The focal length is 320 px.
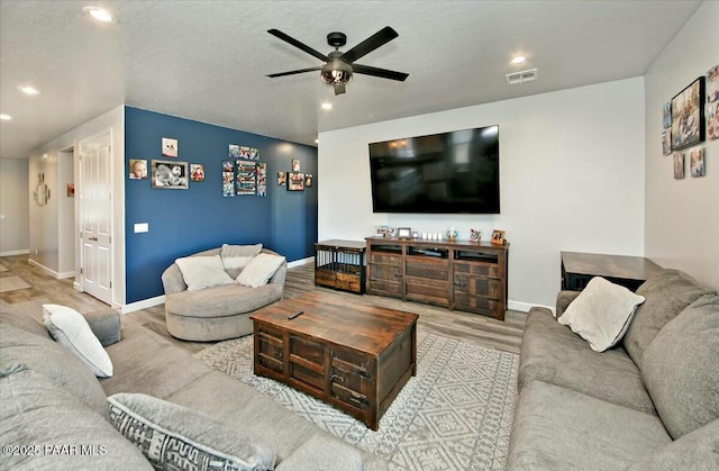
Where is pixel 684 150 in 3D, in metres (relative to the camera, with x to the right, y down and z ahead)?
(2.47, -0.65, 2.40)

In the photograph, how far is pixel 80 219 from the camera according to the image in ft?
16.8

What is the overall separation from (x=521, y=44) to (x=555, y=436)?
9.16 feet

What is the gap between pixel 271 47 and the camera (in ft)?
8.55

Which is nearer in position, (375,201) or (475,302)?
(475,302)

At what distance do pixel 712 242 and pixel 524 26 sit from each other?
1923 millimetres

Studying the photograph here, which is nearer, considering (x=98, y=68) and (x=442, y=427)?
(x=442, y=427)

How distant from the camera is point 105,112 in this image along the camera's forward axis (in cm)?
432

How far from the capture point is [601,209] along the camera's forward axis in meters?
3.58

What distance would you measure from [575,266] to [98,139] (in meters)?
6.20

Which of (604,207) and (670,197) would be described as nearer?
(670,197)

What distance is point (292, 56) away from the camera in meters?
2.78

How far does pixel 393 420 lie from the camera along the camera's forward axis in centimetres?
205

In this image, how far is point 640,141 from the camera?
3350 mm

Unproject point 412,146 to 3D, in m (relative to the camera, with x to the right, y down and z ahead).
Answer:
(0.75, -1.25, 4.44)

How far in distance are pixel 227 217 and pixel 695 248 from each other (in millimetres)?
5569

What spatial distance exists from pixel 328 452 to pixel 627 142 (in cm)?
420

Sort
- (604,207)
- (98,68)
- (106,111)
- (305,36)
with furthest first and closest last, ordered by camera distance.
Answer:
(106,111) → (604,207) → (98,68) → (305,36)

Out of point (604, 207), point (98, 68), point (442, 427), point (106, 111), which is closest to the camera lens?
point (442, 427)

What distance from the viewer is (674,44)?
252 cm

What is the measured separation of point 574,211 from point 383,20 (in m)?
3.04

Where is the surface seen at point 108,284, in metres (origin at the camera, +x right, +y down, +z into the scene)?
(-3.52, 0.69, 4.43)

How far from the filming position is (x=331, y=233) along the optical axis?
5.79m
